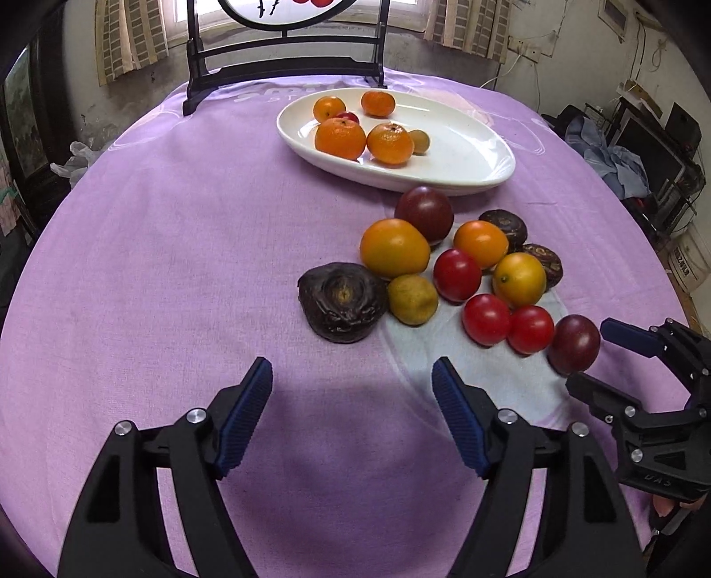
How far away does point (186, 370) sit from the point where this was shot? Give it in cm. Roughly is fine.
Estimated at 13 centimeters.
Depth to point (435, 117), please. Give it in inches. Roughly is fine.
It's 12 inches away.
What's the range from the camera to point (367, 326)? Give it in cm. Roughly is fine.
14 centimeters or so.
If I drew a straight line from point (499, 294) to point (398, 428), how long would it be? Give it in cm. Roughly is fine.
Estimated: 10 centimeters.
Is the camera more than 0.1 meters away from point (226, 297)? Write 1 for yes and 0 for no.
1
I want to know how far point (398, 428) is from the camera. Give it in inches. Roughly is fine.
Roughly 5 inches from the viewpoint.
